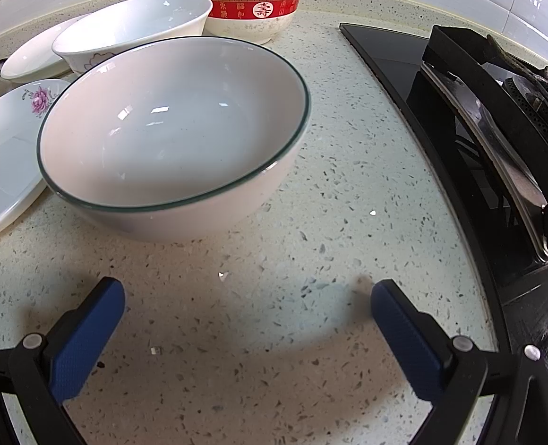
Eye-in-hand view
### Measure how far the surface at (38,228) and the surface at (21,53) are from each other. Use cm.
26.6 centimeters

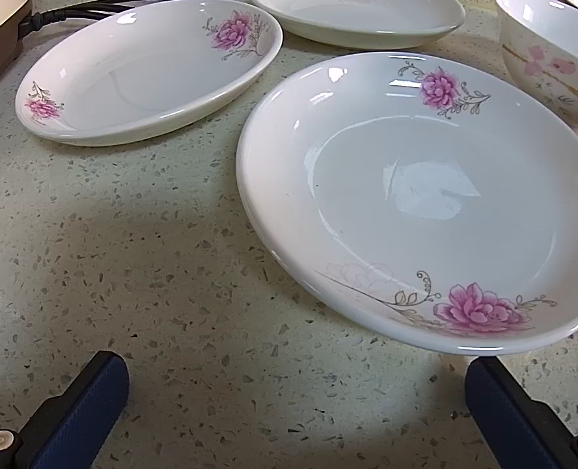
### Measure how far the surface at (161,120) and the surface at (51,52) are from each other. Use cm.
12.4 centimeters

